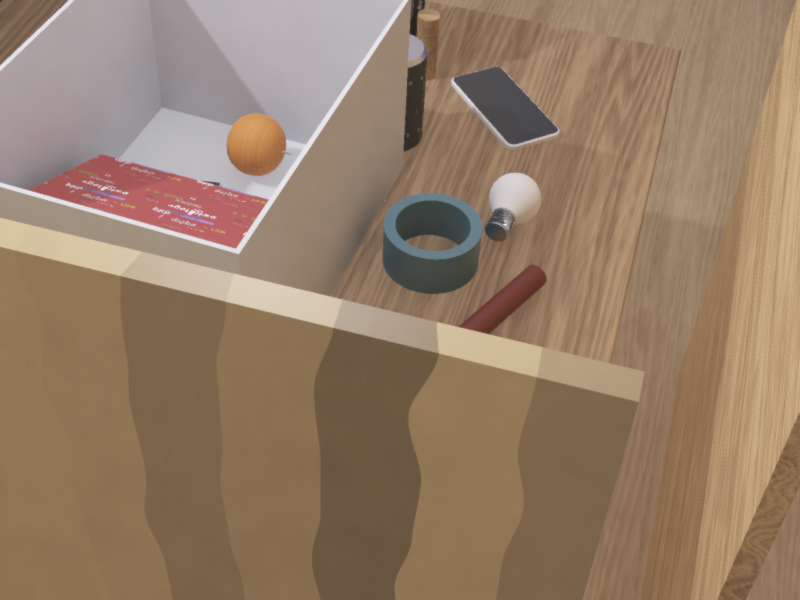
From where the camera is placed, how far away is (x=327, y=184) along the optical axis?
1.079m

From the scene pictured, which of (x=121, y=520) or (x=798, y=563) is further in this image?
(x=798, y=563)

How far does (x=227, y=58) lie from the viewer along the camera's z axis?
130.7cm

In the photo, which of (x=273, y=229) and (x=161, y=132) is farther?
(x=161, y=132)

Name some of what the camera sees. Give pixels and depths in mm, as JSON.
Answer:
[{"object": "phone", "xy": [505, 108], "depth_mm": 1407}, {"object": "cylinder", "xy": [429, 37], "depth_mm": 1410}]

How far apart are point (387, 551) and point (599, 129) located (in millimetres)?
803

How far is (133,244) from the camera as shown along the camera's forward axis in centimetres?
94.5

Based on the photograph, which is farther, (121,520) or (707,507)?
(707,507)

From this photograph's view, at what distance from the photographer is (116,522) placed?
78.7 centimetres

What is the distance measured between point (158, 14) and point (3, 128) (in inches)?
10.87

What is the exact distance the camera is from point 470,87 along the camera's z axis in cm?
143.4

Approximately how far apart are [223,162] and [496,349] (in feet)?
2.619

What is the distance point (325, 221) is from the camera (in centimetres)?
110.5

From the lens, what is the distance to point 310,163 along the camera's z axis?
3.335ft

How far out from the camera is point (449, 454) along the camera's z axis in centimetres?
63.5

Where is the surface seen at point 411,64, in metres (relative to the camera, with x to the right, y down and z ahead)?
(0.012, -0.250, 1.269)

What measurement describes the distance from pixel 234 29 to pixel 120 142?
17.9 centimetres

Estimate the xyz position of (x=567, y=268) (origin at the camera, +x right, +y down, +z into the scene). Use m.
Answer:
(0.173, -0.032, 1.232)
